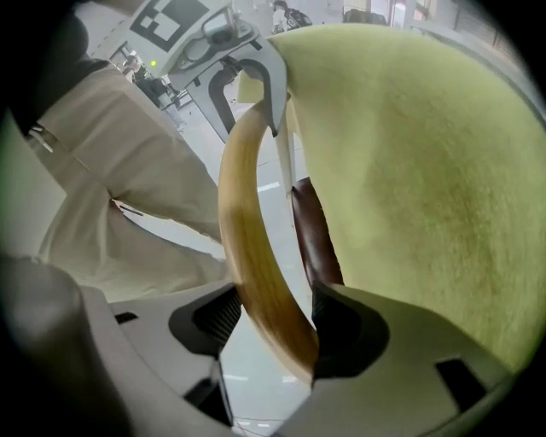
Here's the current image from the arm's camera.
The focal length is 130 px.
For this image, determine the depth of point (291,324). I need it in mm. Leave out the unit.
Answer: 71
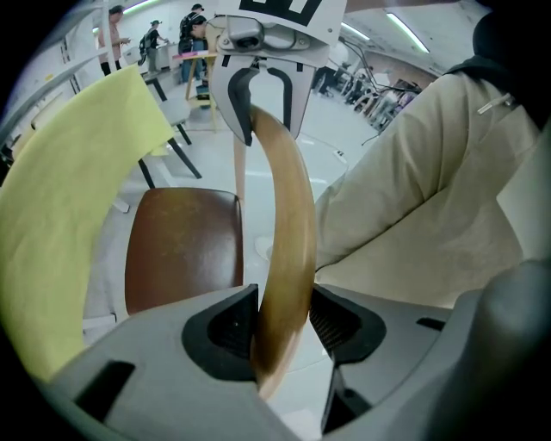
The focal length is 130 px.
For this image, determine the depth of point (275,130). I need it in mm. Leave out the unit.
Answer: 118
